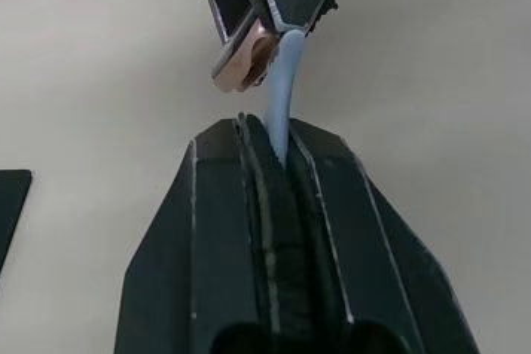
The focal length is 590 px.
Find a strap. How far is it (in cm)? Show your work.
Position in the image: (283, 78)
Edges: (273, 147), (290, 29)
Size in pixels = √((290 − 273)² + (147 − 29)²) = 119 px
Actual size ≈ 1.7 cm
Distance from the camera = focal length × actual size / size in pixels = 590 × 1.7 / 119 = 8.4 cm
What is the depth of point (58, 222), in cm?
20.2
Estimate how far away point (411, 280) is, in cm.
6.1
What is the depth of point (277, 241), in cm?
6.6
